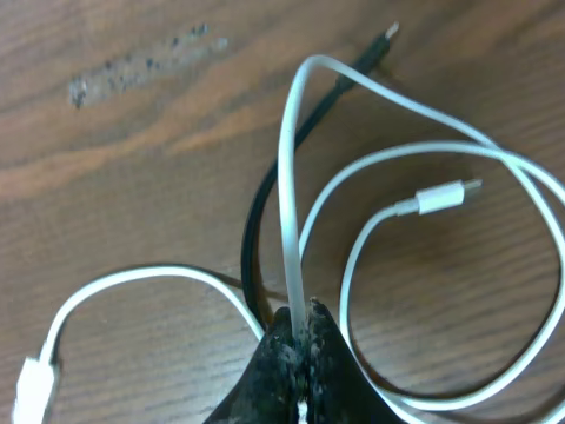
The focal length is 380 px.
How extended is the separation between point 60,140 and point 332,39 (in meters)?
0.136

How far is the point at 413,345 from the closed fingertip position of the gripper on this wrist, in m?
0.070

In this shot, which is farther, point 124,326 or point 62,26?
point 62,26

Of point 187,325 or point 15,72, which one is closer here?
point 187,325

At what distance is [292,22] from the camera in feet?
0.553

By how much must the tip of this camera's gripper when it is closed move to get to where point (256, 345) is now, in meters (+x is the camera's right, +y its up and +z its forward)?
(-0.013, -0.020, 0.062)

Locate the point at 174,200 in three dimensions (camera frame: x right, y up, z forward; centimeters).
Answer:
(-4.8, 0.5, 17.0)

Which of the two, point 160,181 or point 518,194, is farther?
point 160,181

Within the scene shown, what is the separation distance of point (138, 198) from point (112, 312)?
0.169 ft

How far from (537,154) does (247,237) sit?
0.388 feet

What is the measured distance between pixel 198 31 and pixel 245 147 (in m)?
0.062

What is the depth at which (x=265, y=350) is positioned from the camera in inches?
2.82

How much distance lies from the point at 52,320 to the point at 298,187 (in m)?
0.127

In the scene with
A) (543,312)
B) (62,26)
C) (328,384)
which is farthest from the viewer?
(62,26)

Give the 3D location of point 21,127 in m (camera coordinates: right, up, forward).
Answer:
(-0.129, 0.042, 0.191)

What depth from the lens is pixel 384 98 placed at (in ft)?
0.514

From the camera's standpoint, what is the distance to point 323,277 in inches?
6.04

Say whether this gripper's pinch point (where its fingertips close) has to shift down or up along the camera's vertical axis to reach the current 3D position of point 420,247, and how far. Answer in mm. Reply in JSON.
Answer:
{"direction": "up", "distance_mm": 20}

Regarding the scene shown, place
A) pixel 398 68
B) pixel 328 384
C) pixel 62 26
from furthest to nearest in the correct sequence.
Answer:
pixel 62 26 → pixel 398 68 → pixel 328 384

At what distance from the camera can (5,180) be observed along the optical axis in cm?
18.9

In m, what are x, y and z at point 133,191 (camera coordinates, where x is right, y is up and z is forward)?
(-0.067, 0.009, 0.175)

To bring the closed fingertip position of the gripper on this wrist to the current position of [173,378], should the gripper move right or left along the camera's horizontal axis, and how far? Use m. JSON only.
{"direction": "left", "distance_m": 0.048}

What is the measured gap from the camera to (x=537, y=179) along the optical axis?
0.141 m

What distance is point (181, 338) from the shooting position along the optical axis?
16.2cm

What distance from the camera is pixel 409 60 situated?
0.513 feet

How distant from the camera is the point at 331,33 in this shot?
0.165m

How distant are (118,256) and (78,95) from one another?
8.1cm
